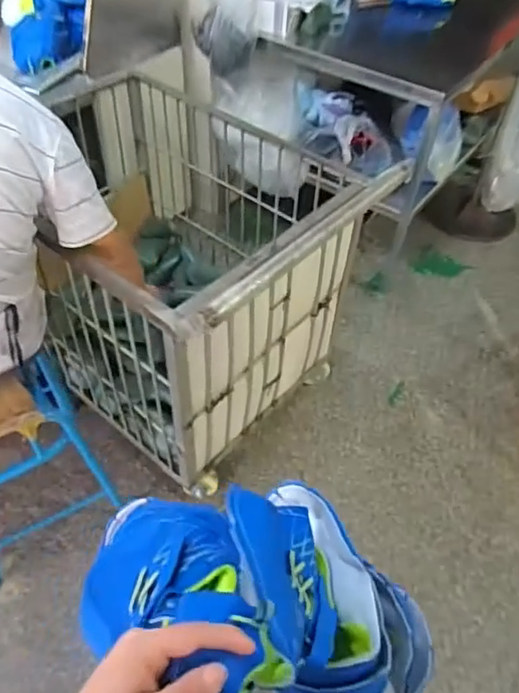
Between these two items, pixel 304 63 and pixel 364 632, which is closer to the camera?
pixel 364 632

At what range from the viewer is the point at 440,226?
236.3cm

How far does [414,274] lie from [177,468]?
4.274ft

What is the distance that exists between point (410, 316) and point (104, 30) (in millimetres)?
1557

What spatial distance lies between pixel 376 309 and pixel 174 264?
775 mm

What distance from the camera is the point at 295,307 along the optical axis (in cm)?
125.5

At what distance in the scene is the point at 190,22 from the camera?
1.771 meters

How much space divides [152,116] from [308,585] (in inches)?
57.03

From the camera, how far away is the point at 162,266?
71.19 inches

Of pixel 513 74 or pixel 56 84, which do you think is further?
pixel 513 74

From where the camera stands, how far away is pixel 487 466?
161.8cm

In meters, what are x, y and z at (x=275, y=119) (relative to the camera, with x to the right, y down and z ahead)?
(0.055, -0.790, 1.892)

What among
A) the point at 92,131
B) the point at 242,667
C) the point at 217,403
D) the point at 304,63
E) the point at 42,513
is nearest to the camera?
the point at 242,667

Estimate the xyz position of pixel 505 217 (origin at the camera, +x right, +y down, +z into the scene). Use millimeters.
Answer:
(1055, -555, 2336)

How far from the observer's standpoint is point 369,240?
7.343ft

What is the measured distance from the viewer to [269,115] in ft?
6.208

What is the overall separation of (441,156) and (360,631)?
1654 millimetres

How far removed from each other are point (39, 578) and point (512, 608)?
1.169 meters

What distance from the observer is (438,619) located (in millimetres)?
1328

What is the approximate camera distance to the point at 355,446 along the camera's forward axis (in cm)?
164.3

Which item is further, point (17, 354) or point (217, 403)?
point (217, 403)

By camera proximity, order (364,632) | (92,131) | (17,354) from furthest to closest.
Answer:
(92,131)
(17,354)
(364,632)

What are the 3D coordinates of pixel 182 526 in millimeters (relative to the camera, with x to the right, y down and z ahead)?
(-86, 201, 615)
